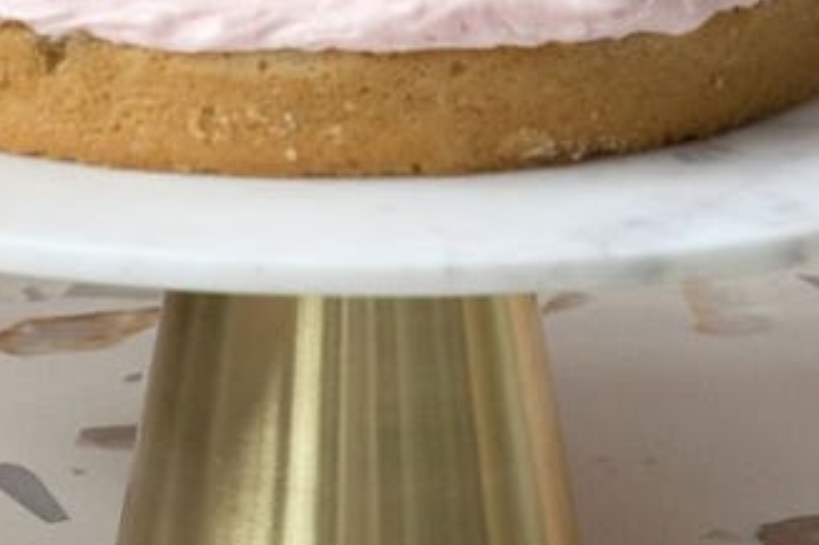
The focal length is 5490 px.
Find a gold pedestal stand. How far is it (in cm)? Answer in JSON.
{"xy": [350, 498], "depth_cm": 100.3}
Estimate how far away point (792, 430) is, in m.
1.143
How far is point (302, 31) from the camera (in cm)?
93.2
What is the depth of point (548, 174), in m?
0.944
